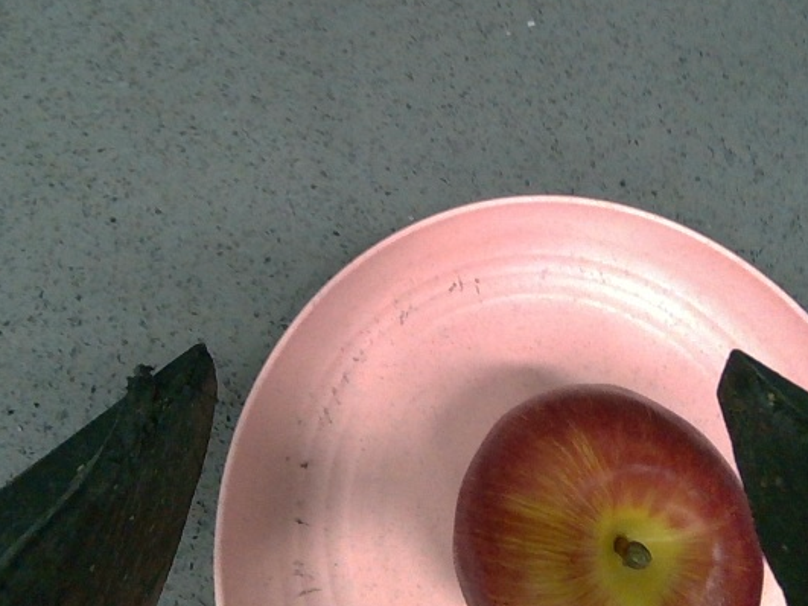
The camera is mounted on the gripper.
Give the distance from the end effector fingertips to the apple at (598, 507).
~6.7 centimeters
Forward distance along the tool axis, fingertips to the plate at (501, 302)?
~11.4 centimeters
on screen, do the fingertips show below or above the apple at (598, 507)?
above
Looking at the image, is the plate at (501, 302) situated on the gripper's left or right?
right
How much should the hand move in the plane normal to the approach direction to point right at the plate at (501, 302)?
right by 2.6 centimeters; down by 6.4 centimeters
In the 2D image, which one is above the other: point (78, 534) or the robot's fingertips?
the robot's fingertips
